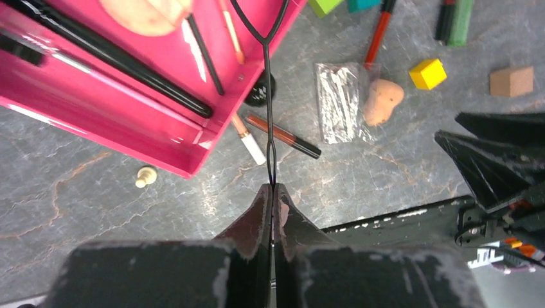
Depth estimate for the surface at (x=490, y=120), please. About 9.5in.
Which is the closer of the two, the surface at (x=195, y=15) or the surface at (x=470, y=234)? The surface at (x=195, y=15).
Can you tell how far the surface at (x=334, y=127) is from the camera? About 13.5in.
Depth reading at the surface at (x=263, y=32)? About 8.3in.
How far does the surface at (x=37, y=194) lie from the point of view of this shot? About 12.8in.
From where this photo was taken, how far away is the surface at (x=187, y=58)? About 8.0in.
